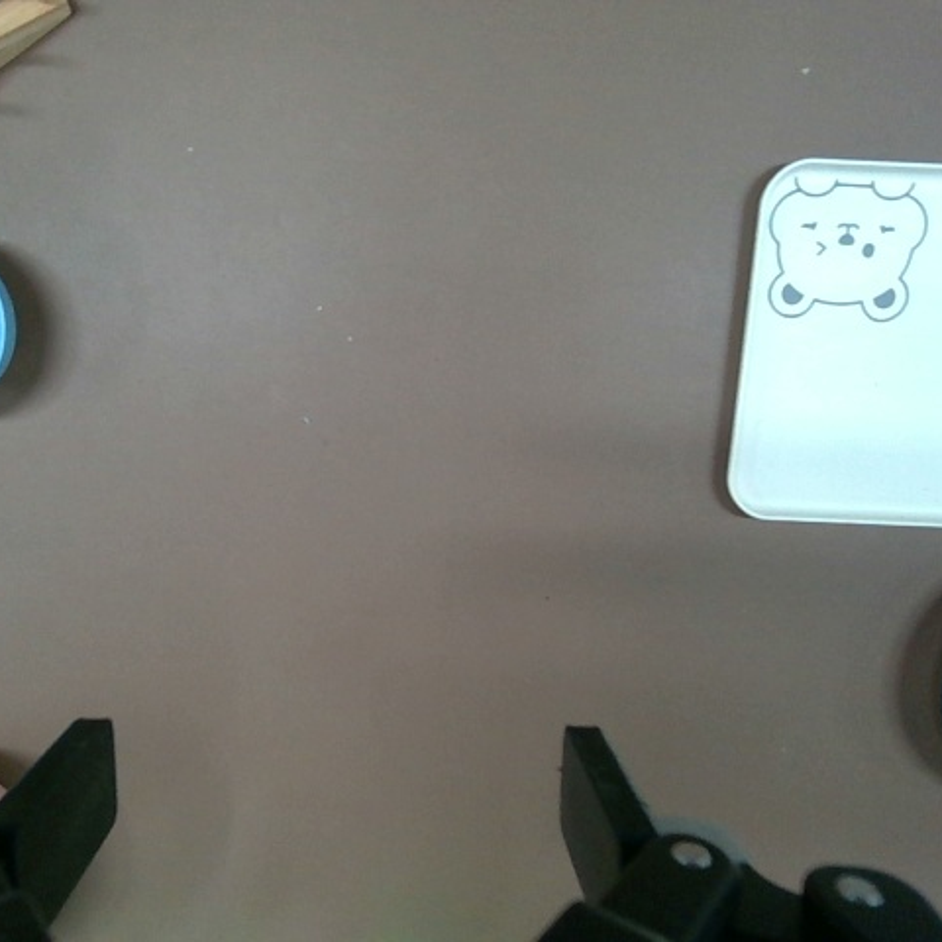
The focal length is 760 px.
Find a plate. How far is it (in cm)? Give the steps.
Pixel: (874, 391)
Opposite edges: (868, 523), (882, 164)
Span in pixels = √((882 - 868)² + (523 - 164)²) = 359 px
Actual span ≈ 26.9 cm
Depth = focal length · actual span / span in pixels = 760 · 26.9 / 359 = 56.9 cm
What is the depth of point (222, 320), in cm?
57.8
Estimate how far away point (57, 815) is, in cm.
12.6
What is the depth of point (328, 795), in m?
0.643
